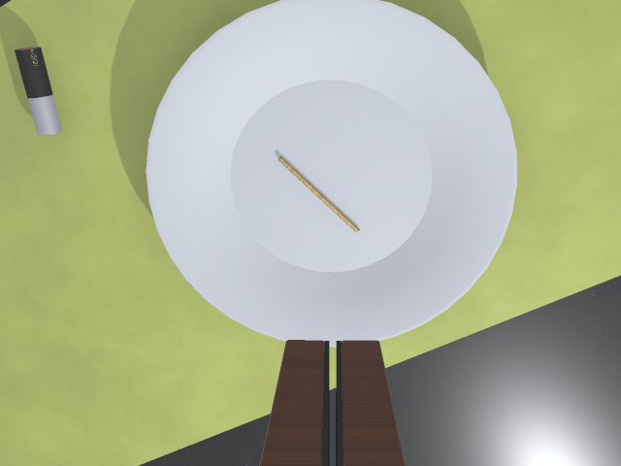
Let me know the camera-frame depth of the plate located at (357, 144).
0.360 m.
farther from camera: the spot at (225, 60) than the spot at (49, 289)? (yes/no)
No.
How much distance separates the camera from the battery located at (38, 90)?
0.346 m.
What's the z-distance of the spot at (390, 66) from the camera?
0.335 m.
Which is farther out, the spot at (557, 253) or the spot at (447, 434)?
The spot at (447, 434).
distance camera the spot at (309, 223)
0.382 m.
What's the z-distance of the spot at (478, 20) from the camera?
0.332 m.
